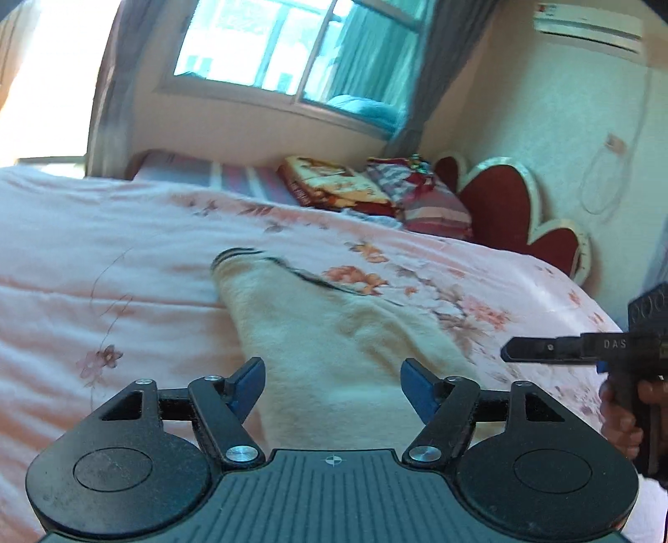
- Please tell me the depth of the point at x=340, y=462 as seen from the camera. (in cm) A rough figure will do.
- approximately 6 centimeters
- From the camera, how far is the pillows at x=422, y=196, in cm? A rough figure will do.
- approximately 156 centimeters
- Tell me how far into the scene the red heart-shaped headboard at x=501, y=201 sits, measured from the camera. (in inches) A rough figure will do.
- approximately 65 inches
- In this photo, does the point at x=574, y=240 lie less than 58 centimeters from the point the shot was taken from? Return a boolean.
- false
